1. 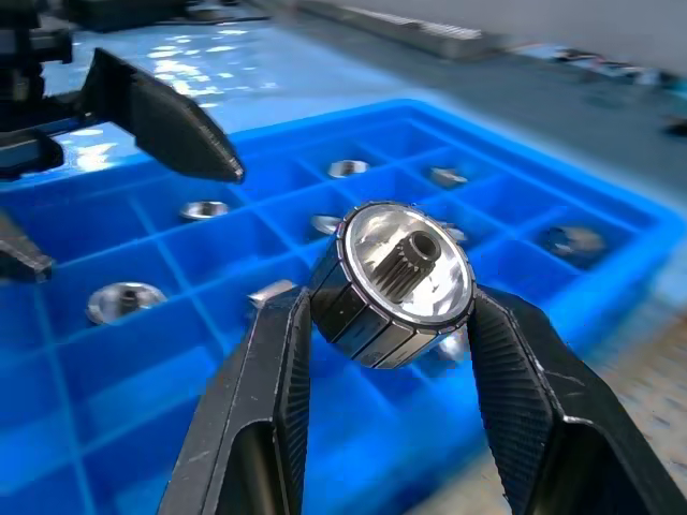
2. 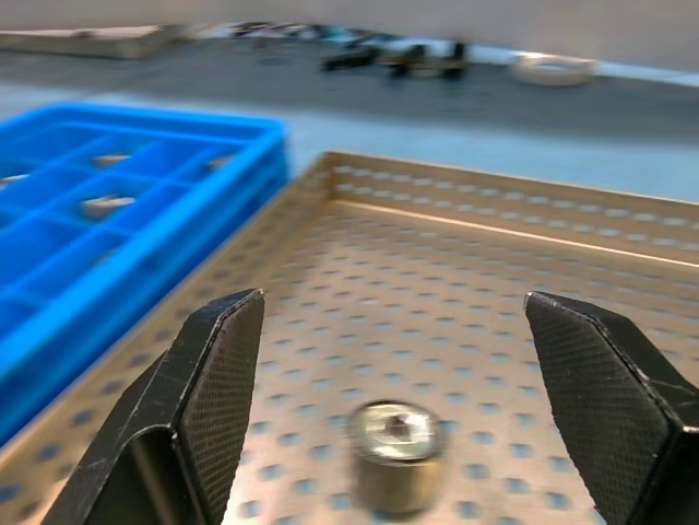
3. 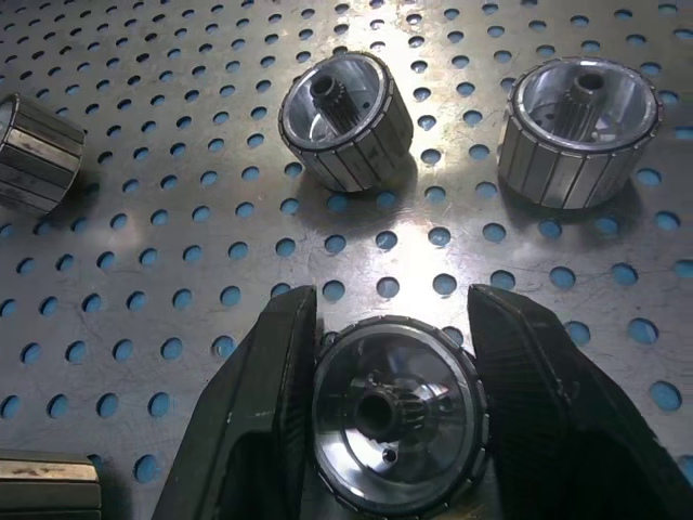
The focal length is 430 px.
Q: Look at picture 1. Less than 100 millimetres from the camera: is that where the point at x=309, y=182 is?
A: no
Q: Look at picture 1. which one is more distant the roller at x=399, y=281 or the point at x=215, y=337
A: the point at x=215, y=337
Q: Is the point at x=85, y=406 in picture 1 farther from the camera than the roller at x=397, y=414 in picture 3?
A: yes
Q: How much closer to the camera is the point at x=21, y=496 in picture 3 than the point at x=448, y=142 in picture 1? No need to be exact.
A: 218 millimetres
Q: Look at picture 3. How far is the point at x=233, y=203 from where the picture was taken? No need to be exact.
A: 153 millimetres
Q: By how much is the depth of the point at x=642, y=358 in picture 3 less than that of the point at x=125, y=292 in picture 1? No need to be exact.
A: 88 millimetres
